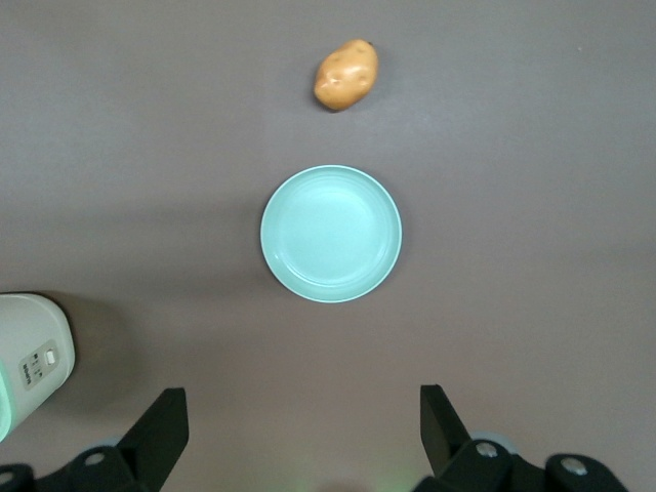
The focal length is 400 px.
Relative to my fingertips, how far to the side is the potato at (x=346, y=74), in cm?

2.5 centimetres right

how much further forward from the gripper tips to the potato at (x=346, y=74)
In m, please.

0.362 metres

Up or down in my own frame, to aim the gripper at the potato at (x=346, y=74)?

up

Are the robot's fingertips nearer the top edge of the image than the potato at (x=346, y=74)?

no

